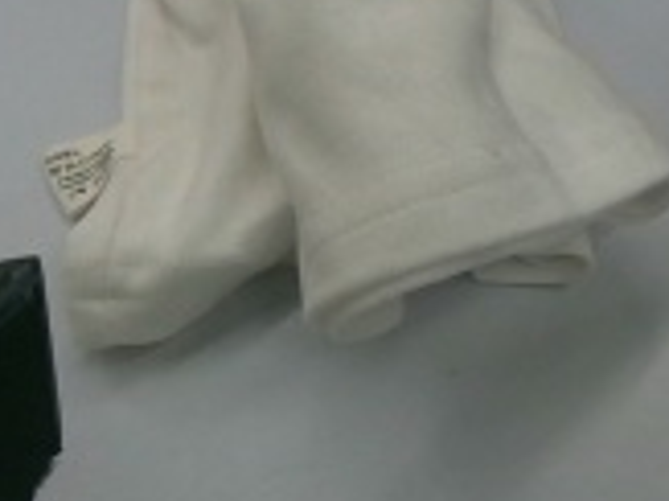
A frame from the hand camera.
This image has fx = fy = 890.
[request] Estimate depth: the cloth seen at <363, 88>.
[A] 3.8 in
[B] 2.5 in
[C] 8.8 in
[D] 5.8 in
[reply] [D] 5.8 in
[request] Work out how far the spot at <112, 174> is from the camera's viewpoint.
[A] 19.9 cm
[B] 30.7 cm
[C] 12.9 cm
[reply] [A] 19.9 cm
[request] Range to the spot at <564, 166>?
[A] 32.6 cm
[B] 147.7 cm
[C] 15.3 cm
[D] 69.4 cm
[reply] [C] 15.3 cm
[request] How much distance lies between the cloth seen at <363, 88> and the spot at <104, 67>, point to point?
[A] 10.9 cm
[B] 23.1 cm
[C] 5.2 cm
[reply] [A] 10.9 cm
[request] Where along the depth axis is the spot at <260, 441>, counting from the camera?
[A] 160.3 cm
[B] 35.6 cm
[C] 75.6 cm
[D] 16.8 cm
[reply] [D] 16.8 cm
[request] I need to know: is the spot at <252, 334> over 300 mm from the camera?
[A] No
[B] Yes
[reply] [A] No
